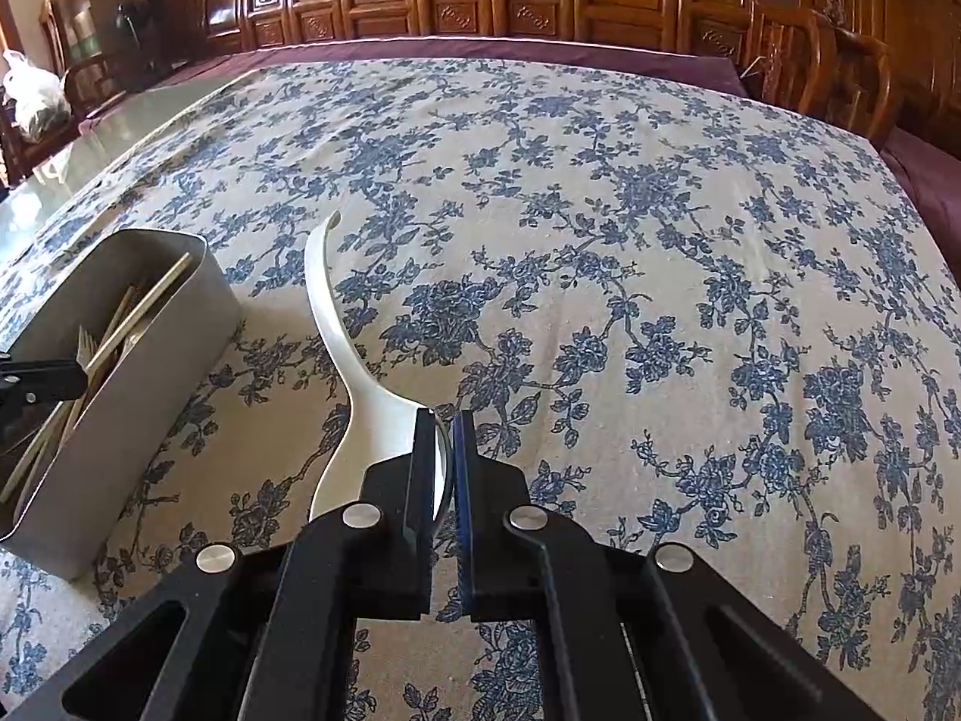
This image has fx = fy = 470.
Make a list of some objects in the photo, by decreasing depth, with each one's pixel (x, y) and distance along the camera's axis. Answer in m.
wooden chair: [90, 87]; 1.252 m
wooden chair: [789, 60]; 0.547 m

